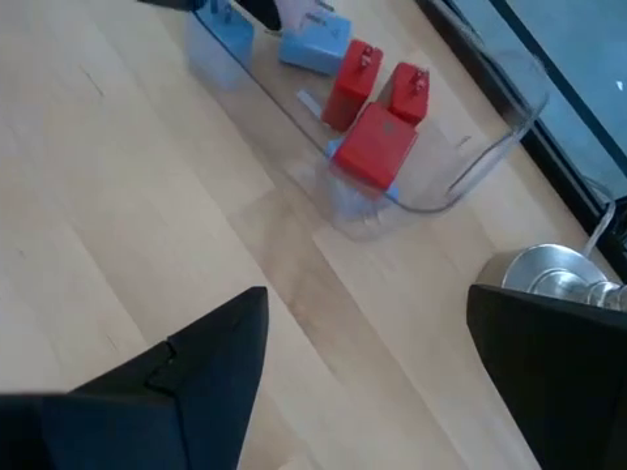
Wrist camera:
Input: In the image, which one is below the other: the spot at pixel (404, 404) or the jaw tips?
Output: the spot at pixel (404, 404)
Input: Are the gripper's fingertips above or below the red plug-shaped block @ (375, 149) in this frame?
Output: below
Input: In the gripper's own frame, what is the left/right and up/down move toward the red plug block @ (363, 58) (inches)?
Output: right 0.5 inches and up 2.6 inches
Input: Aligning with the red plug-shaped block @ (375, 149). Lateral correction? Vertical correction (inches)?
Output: right 0.8 inches and up 0.1 inches
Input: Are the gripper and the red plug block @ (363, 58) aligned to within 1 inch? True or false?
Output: false
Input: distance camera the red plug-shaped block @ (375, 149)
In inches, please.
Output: ~12.2 inches
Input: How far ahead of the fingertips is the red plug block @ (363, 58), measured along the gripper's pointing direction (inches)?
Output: ~10.0 inches
